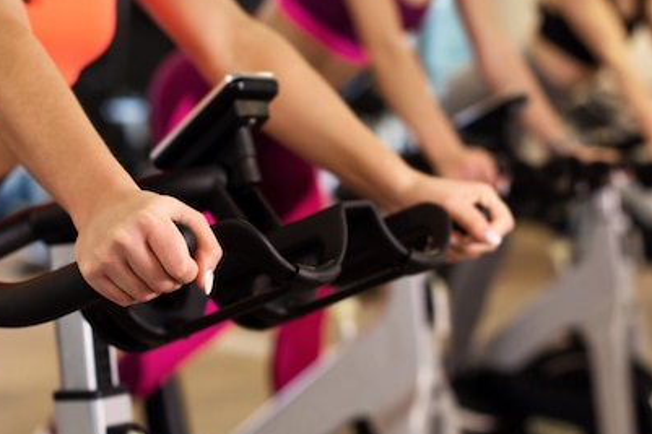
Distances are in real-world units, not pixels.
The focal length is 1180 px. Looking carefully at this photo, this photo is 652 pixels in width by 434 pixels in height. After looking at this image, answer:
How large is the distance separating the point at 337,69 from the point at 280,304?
3.99 feet

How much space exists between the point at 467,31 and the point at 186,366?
2191 mm

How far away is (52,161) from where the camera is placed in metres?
0.96

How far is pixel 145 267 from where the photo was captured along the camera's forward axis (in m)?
0.82

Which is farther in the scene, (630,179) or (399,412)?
(630,179)

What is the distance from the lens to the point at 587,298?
266 centimetres

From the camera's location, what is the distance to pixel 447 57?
10.5 m

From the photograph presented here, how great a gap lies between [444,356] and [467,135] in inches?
31.6

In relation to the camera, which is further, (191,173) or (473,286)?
(473,286)

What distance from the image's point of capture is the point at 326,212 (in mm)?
1030

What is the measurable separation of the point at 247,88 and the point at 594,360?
66.0 inches

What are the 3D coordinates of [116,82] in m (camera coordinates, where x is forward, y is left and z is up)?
(7.66, 1.35, 0.87)

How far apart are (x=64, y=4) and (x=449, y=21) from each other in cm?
953

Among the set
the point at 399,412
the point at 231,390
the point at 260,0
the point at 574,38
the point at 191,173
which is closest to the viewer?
the point at 191,173

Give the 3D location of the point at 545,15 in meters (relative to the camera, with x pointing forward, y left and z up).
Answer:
(3.39, -0.63, 0.58)

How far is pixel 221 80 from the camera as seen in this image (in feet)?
4.15

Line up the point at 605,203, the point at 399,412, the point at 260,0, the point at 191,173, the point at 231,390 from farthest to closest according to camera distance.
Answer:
the point at 260,0 → the point at 231,390 → the point at 605,203 → the point at 399,412 → the point at 191,173

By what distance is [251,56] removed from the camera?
1.38 metres

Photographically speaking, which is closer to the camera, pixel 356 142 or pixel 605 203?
pixel 356 142

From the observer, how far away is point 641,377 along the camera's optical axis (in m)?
2.64

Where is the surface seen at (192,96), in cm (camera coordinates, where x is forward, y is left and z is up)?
(231, 26, 23)

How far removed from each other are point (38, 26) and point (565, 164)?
143cm

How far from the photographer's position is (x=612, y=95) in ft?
23.4
